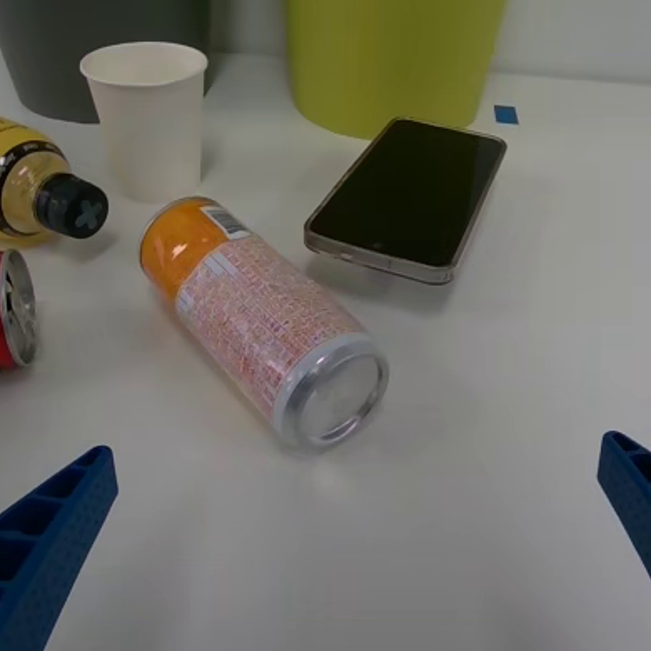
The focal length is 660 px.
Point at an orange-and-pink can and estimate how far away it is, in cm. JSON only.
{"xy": [289, 346], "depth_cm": 24.7}
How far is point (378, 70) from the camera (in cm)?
47.3
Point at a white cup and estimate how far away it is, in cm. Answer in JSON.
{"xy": [151, 109], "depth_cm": 36.6}
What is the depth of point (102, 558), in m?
0.226
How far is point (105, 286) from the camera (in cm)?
34.5
